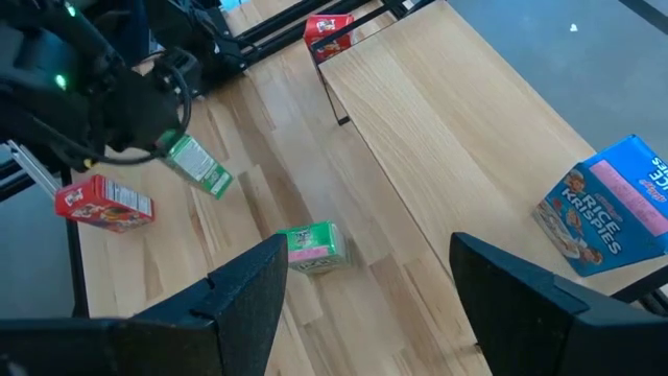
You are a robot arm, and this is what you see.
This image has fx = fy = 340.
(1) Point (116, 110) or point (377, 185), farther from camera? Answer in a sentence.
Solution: My answer is point (377, 185).
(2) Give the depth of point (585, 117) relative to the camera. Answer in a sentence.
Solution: It's 54.7 inches away.
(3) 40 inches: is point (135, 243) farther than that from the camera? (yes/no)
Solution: No.
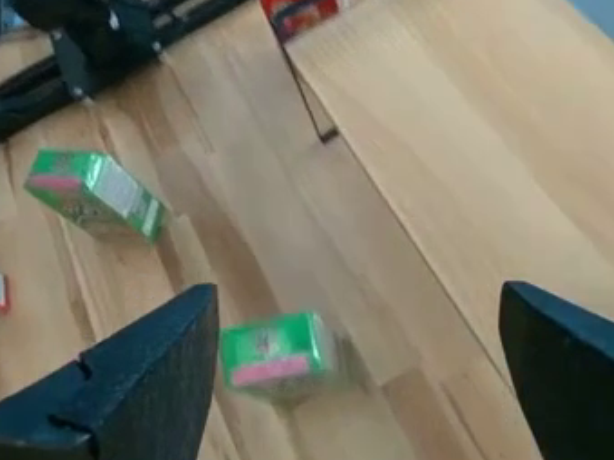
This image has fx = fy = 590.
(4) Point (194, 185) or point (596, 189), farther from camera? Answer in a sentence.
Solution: My answer is point (194, 185).
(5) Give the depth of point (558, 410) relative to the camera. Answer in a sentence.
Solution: It's 3.3 inches away.
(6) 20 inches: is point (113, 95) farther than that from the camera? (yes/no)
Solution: Yes.
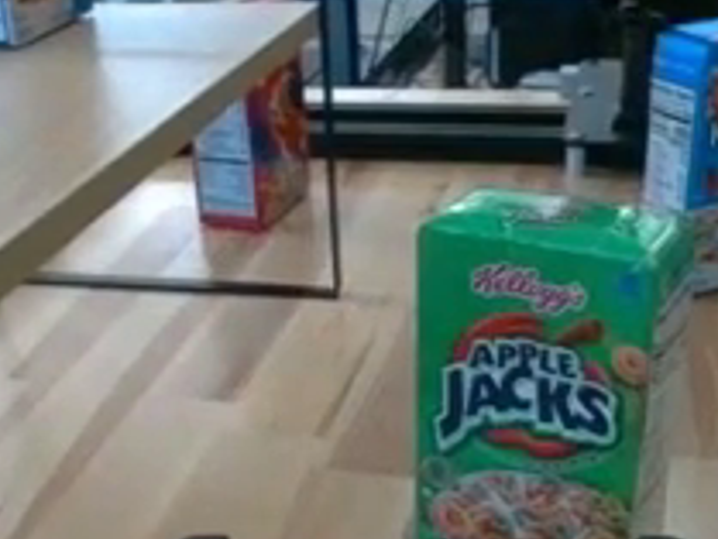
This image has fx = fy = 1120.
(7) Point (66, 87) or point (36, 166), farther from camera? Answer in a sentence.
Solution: My answer is point (66, 87).
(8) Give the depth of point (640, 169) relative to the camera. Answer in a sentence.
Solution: It's 28.7 inches away.
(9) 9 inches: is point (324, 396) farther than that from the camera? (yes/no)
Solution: Yes.
